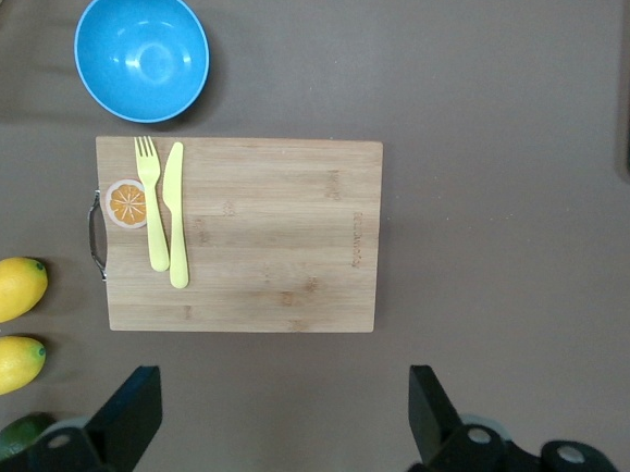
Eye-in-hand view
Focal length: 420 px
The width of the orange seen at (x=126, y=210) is 4.6 cm.
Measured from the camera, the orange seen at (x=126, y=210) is 48.7 cm away.
